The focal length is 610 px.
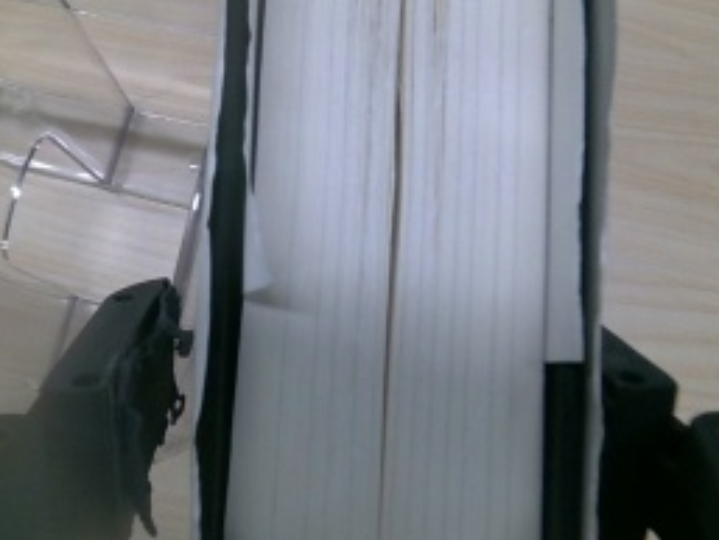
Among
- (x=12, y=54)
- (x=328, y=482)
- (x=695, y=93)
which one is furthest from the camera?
(x=695, y=93)

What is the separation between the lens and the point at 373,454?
2.58 inches

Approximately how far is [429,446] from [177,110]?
0.264 meters

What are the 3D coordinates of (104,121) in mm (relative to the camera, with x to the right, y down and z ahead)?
(-126, -74, 288)

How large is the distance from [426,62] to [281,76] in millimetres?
16

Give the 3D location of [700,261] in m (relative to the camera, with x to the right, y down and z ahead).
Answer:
(0.150, -0.003, 0.294)

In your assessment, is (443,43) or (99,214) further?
(99,214)

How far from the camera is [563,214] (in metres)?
0.069

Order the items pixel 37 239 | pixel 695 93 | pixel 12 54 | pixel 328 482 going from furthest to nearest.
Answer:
1. pixel 695 93
2. pixel 37 239
3. pixel 12 54
4. pixel 328 482

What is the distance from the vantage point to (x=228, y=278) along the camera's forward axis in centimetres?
6.6

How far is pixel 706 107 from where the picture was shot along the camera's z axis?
30.8cm

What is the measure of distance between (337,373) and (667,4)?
32.2cm

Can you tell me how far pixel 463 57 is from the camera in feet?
0.233

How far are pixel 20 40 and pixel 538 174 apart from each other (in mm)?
194

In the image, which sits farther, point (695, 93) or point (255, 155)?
point (695, 93)

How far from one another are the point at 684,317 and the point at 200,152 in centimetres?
23.2

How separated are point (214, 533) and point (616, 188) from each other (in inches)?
10.88

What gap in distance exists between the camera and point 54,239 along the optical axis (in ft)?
0.910

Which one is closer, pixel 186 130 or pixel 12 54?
pixel 12 54

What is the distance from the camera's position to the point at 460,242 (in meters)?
0.068

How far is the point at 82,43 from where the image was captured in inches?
9.26

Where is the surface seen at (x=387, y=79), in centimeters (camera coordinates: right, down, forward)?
(0.3, -2.1, 7.0)

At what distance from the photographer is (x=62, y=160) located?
0.932 feet
